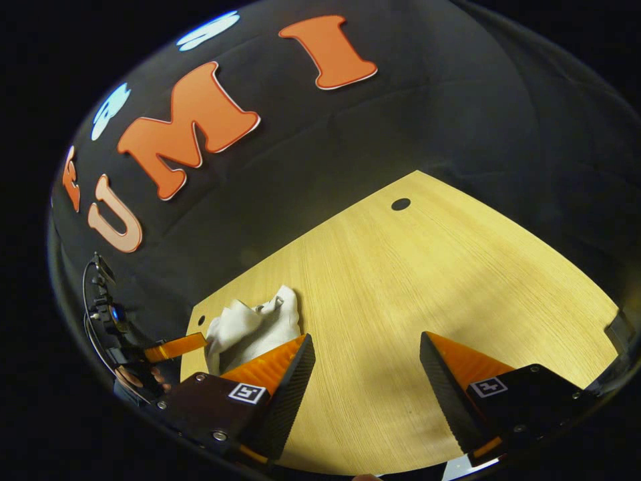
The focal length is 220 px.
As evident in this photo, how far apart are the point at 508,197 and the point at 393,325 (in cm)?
50.6

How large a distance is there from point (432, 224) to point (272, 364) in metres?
0.403

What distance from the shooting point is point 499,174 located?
1.289 feet

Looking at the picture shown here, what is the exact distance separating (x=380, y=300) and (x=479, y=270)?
0.564 ft

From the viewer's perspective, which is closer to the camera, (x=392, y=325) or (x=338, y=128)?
(x=392, y=325)

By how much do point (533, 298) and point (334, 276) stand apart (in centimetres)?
37.4

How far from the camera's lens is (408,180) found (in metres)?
0.567

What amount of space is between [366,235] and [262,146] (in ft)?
1.168

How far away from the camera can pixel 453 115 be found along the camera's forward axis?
39.0 centimetres

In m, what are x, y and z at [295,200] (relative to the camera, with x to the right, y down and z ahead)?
(-0.073, -0.126, 0.590)

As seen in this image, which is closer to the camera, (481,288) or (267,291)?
(481,288)

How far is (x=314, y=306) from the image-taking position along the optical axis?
0.415 m

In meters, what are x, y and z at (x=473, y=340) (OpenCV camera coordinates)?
(0.187, 0.146, 0.190)

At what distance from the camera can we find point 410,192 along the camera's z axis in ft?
1.689

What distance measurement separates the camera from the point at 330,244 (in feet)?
1.789

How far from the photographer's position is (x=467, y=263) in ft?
0.911

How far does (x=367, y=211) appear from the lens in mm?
563

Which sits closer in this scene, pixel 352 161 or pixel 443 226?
pixel 443 226

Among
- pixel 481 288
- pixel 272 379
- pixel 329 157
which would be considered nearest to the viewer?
pixel 272 379

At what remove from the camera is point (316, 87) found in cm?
38.2

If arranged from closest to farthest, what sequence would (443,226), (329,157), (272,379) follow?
1. (272,379)
2. (443,226)
3. (329,157)

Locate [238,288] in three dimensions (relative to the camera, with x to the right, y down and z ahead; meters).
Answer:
(-0.280, 0.176, 0.666)

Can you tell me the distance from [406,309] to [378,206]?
34.6cm
